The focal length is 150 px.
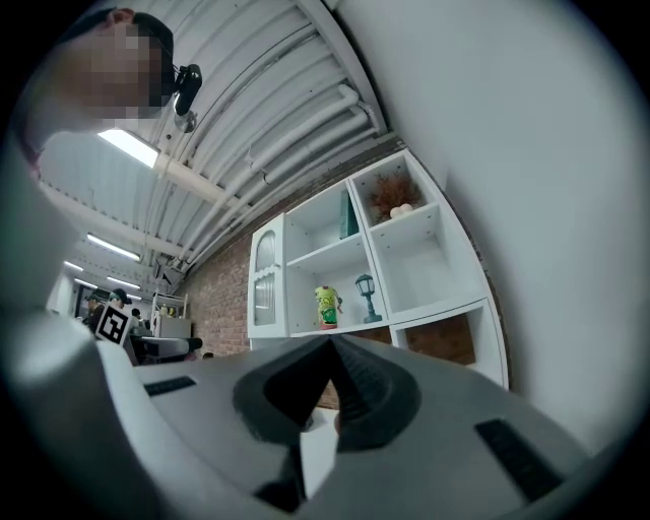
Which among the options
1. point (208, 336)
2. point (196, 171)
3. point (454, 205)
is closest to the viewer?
point (454, 205)

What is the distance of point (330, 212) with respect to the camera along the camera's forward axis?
871 mm

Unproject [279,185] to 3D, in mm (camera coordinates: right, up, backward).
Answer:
(-482, 706, -1382)

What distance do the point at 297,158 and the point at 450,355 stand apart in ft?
5.30

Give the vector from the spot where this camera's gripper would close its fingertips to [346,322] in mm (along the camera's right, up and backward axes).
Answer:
(95, -269, -615)

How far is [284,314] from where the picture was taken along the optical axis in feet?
2.01

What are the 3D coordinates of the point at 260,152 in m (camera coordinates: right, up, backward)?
(-0.722, 1.101, -1.353)

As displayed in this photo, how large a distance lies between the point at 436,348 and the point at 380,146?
1477 mm

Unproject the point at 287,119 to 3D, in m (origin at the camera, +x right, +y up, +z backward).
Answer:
(-0.385, 1.292, -1.122)

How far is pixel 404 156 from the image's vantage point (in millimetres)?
572

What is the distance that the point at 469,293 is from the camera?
33.2 cm

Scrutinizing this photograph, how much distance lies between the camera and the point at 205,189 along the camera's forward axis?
140.0cm

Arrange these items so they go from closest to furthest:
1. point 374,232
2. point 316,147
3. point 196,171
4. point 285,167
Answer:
point 374,232 < point 316,147 < point 285,167 < point 196,171

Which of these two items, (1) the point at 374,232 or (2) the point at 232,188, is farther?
(2) the point at 232,188

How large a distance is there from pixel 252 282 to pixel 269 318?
0.26m

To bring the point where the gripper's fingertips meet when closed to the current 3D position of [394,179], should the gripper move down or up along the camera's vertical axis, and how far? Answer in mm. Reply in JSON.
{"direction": "up", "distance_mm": 378}

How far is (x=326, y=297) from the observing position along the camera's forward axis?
0.61 meters

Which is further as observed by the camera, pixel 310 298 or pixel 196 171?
pixel 196 171

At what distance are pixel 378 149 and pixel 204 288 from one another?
2935 mm

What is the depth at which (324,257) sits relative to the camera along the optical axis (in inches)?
27.19

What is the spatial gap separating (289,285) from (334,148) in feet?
3.74

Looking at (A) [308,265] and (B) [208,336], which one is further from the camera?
(B) [208,336]

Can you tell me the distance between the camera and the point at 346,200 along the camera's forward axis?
65.4cm

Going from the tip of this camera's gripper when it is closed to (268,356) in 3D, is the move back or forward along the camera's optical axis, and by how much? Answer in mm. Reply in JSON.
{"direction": "back", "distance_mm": 36}

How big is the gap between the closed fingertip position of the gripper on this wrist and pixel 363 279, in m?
0.48

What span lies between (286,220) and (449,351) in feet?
3.46

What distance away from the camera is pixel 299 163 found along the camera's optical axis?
1.18 m
